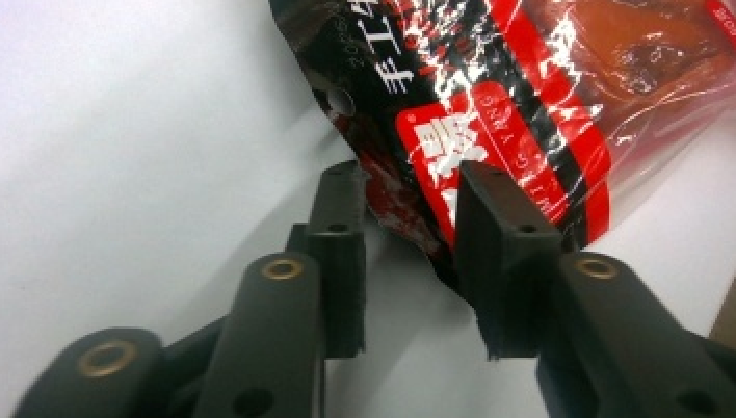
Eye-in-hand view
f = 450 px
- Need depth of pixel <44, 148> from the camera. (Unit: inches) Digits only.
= 4.1
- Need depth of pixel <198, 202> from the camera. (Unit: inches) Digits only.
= 4.2
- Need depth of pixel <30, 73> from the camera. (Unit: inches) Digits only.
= 4.3
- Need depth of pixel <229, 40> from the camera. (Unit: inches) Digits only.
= 4.8
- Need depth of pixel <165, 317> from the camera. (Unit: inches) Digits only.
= 3.9
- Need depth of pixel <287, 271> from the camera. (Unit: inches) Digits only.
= 3.0
